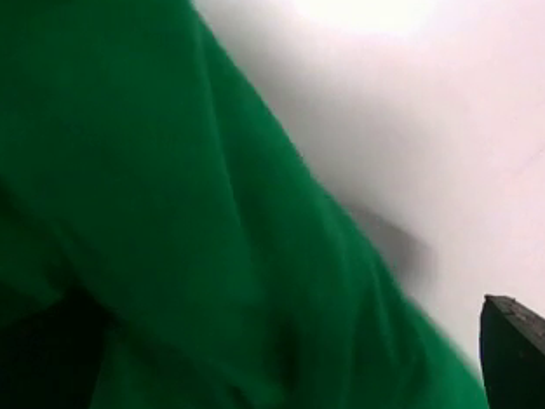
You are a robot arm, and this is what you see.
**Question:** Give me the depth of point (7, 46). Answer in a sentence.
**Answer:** The camera sees point (7, 46) at a depth of 11.9 cm.

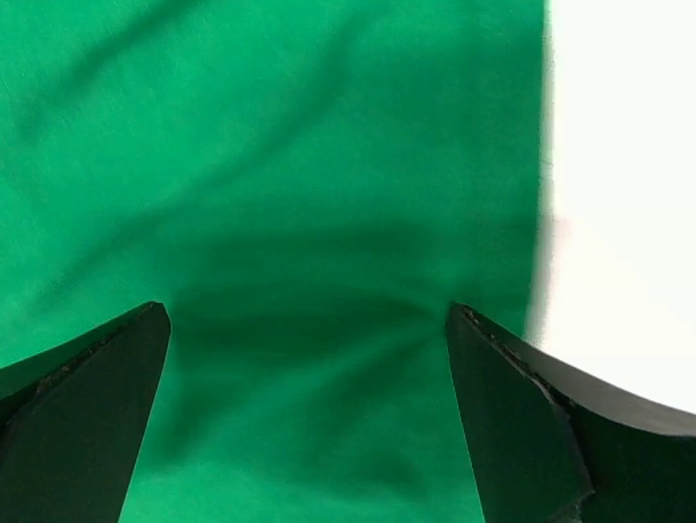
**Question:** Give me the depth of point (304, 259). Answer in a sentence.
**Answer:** The camera sees point (304, 259) at a depth of 15.1 cm.

